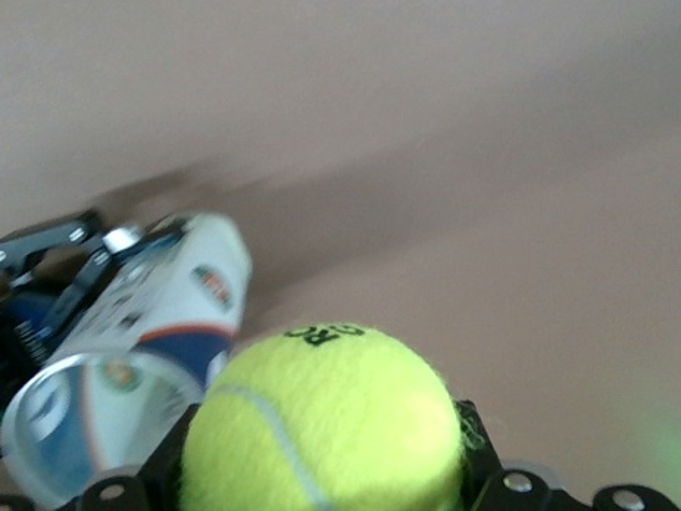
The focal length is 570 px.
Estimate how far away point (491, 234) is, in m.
0.444
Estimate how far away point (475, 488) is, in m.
0.118
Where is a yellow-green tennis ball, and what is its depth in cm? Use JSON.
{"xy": [324, 452], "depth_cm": 11.1}
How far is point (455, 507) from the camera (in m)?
0.119
